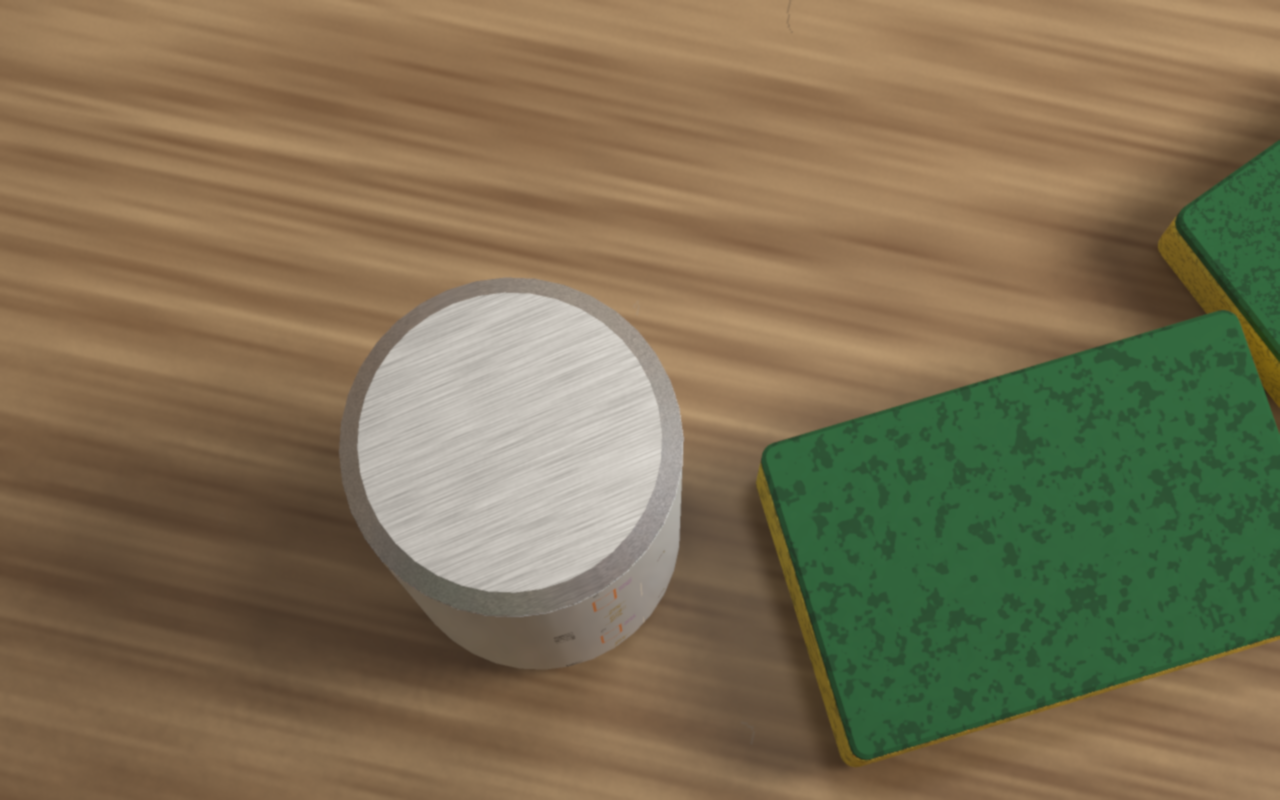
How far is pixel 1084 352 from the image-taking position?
1.865 ft

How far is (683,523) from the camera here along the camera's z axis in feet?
1.965

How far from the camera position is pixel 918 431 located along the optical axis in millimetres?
565

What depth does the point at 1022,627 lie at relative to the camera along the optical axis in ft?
1.825

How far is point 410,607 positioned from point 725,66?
153 millimetres

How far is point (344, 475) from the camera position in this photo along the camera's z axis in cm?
48.2

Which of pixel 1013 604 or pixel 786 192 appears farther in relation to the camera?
pixel 786 192

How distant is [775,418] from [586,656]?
0.075m

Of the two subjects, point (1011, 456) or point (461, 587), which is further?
point (1011, 456)

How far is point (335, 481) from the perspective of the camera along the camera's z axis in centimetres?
60.2

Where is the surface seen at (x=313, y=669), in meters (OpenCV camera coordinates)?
(-0.077, 0.063, 0.593)

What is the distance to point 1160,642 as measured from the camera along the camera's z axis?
55.5cm

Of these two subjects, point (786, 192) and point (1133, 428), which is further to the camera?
point (786, 192)

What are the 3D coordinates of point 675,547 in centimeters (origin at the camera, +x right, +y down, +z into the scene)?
(0.8, 3.3, 56.2)

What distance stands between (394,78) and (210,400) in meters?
0.091

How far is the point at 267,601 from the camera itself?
1.956ft

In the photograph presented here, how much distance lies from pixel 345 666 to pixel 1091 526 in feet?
0.578
